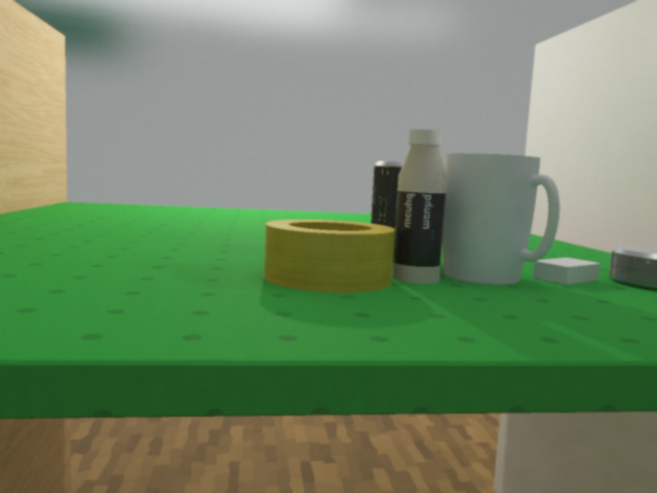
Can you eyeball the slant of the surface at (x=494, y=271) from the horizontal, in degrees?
81°
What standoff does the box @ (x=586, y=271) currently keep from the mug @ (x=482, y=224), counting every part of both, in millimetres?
14 mm
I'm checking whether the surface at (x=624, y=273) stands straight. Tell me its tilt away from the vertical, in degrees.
0°
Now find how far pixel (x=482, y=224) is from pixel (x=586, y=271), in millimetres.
128 mm
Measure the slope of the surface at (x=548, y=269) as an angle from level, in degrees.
89°
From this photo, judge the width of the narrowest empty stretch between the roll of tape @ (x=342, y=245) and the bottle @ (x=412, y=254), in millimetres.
6 mm
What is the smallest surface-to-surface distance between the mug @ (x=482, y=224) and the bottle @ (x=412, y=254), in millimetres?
10 mm
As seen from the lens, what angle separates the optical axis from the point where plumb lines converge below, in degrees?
82°
